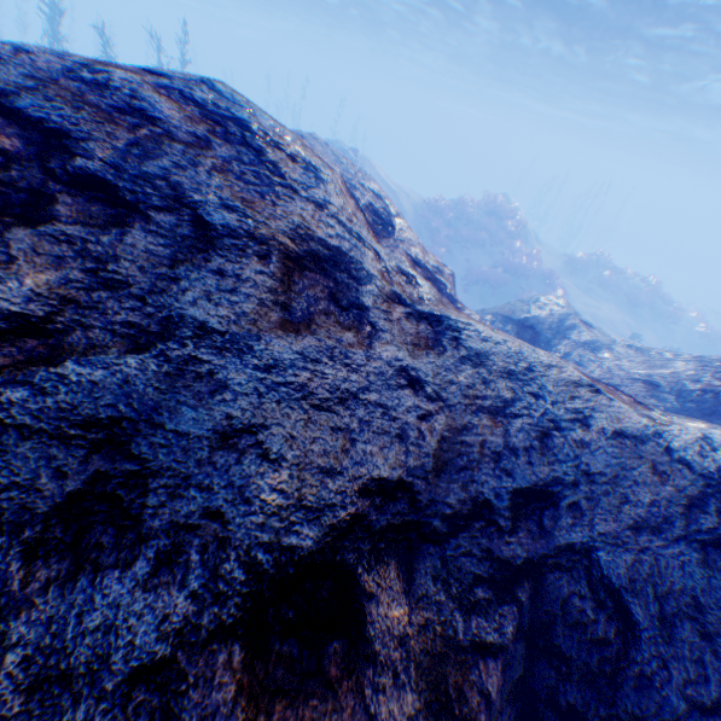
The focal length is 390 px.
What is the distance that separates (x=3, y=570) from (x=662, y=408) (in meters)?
7.74

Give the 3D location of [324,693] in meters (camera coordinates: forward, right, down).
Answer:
(1.68, -0.16, 1.47)

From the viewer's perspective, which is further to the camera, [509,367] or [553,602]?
[509,367]

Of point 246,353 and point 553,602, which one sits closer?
point 246,353

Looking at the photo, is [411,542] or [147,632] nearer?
[147,632]

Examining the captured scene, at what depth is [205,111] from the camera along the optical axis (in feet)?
8.91

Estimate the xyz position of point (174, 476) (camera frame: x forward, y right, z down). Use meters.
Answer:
(1.73, -0.84, 0.52)

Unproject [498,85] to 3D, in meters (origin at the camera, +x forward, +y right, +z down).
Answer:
(38.30, 13.49, -26.94)

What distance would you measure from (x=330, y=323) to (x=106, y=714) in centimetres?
201

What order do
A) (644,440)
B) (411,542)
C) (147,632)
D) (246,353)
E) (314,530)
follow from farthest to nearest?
(644,440)
(411,542)
(246,353)
(314,530)
(147,632)

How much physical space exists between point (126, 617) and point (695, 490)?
142 inches

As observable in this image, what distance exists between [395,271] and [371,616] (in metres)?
2.50

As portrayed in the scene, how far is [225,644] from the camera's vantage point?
5.13 ft

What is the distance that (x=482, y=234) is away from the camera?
2222cm

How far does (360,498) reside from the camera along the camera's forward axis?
2.08 m

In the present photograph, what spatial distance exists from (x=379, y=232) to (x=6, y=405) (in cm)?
459

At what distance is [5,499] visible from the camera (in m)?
1.45

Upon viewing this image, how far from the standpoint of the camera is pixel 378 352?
260 cm

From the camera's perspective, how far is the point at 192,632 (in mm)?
1529

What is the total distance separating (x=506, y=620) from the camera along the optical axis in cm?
229

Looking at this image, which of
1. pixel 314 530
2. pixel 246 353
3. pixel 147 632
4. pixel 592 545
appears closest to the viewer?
pixel 147 632

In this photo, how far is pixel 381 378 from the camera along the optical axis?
248 cm

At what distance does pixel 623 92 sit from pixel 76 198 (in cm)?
3740
